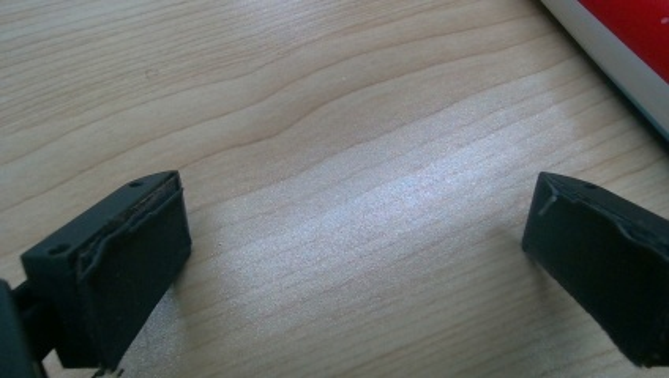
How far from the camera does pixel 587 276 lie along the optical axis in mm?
63

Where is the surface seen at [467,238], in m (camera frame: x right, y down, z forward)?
(0.039, 0.015, 0.101)

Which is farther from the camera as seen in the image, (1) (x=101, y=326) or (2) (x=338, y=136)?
(2) (x=338, y=136)

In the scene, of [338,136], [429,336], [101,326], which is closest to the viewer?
[101,326]

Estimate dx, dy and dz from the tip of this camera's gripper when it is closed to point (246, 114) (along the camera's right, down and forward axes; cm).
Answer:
(-3.9, -2.7, 0.3)

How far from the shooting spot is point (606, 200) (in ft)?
0.21

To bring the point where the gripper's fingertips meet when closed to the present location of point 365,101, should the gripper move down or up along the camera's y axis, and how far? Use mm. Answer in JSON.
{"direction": "up", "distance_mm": 32}

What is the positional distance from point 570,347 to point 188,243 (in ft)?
0.35

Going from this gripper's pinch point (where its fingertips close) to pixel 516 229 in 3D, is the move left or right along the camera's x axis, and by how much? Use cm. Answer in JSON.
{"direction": "right", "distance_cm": 4.5}

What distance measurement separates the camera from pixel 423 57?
0.12 m

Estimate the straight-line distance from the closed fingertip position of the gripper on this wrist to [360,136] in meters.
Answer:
0.02

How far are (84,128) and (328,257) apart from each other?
0.09 m

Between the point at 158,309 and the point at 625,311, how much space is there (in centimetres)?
10.3

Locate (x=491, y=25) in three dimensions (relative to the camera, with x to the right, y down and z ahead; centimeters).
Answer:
(6.1, -6.4, 13.2)

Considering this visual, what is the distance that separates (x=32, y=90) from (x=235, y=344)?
11.1 centimetres

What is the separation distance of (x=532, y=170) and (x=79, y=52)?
0.16 m

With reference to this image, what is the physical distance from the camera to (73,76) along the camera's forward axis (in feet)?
0.39

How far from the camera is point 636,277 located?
0.05m

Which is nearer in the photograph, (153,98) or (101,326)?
(101,326)

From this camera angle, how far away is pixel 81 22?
0.421ft

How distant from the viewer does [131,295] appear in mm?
65

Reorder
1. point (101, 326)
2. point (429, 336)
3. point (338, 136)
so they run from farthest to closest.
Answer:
point (338, 136) → point (429, 336) → point (101, 326)

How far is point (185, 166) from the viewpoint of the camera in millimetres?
107

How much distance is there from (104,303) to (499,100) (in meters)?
0.12

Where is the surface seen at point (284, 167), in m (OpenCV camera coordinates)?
(-0.016, -0.007, 0.108)

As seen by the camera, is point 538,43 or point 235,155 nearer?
point 235,155

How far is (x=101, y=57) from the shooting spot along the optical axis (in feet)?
0.40
